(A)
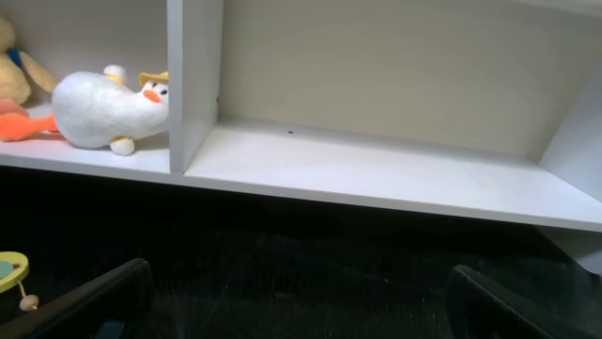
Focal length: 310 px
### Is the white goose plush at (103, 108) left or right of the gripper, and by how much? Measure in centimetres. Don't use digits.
left twenty-one centimetres

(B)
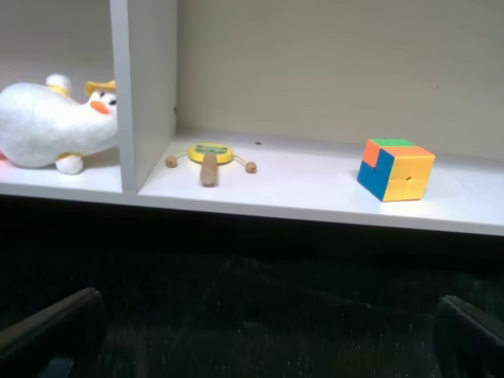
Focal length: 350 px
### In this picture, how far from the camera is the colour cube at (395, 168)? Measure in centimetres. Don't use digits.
thirty-five centimetres

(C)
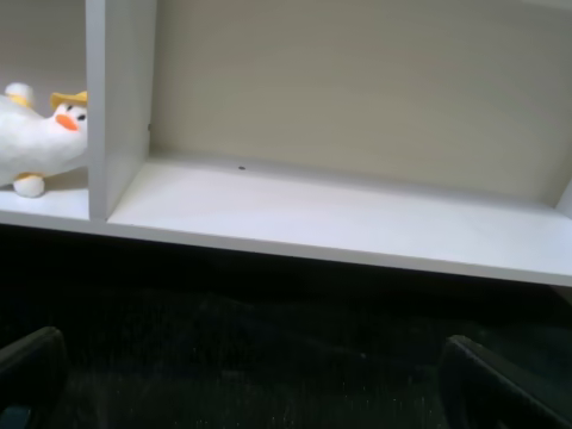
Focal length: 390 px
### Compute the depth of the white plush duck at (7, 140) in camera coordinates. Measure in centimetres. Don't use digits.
thirty-two centimetres

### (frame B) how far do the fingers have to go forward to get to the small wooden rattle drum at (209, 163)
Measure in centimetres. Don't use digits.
twenty-eight centimetres

